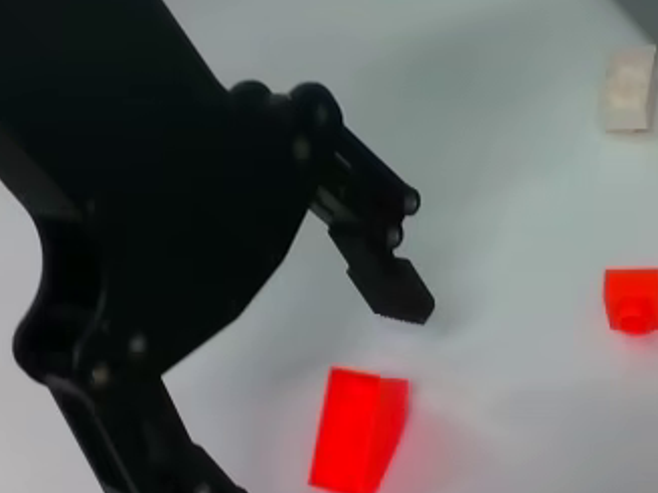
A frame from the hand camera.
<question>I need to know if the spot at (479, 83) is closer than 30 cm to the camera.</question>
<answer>No</answer>
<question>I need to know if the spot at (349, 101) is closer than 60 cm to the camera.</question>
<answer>Yes</answer>
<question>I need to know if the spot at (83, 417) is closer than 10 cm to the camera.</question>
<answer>No</answer>
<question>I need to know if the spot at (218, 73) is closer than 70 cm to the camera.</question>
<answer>Yes</answer>
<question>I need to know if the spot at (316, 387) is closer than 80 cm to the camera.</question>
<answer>Yes</answer>
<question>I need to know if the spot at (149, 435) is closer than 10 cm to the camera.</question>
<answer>No</answer>
